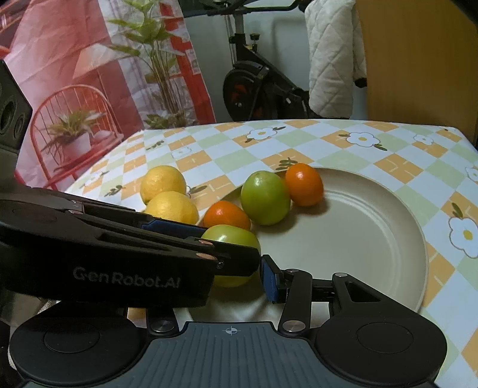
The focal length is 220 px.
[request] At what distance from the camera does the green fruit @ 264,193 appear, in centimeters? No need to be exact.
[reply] 18cm, roughly.
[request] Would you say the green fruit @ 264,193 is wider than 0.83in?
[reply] yes
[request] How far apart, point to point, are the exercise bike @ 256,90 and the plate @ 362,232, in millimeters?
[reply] That's roughly 1128mm.
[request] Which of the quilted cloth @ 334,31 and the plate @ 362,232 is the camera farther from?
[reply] Probably the quilted cloth.
